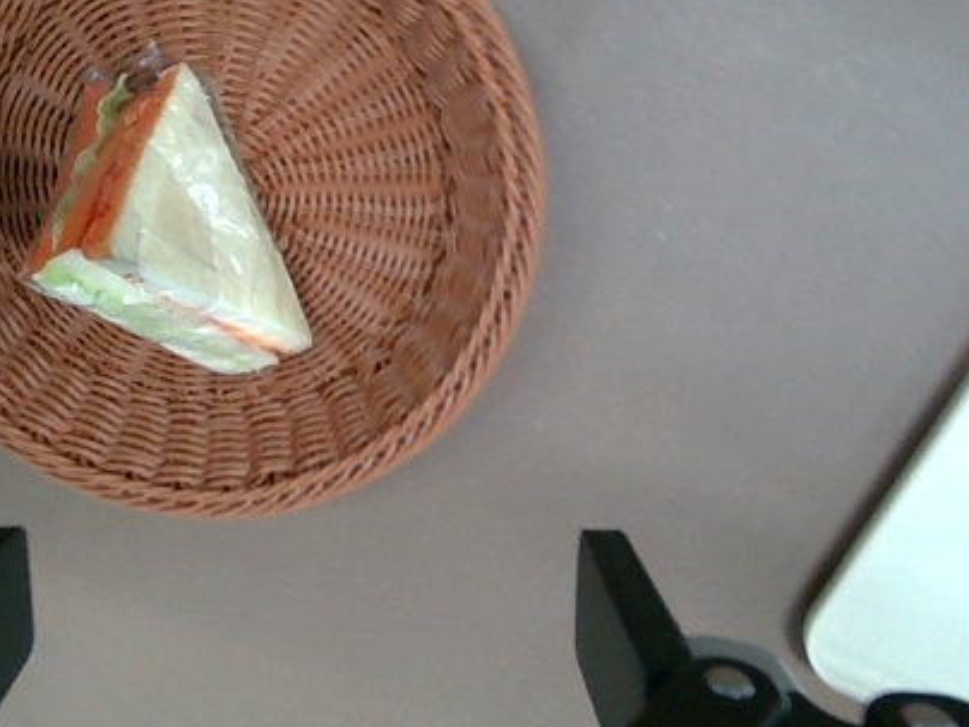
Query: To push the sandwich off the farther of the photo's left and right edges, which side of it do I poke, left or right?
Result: left
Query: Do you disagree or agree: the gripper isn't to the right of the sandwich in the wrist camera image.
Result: disagree
